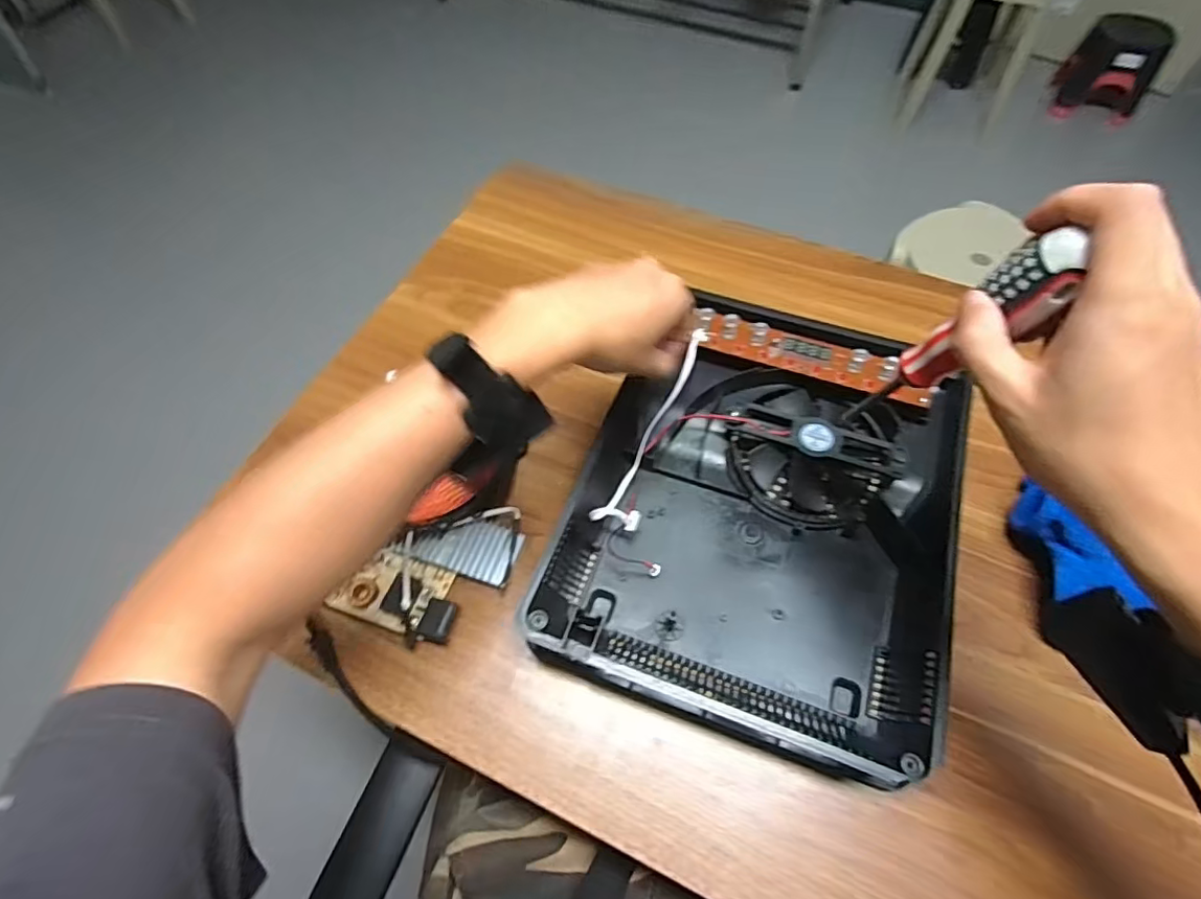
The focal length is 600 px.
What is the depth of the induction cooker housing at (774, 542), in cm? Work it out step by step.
Edges: (529, 586), (942, 750)
Actual span ≈ 34.5 cm
Apparent span = √((942 − 529)² + (750 − 586)²) = 444 px
Distance = focal length × actual span ÷ apparent span = 600 × 34.5 ÷ 444 = 46.6 cm
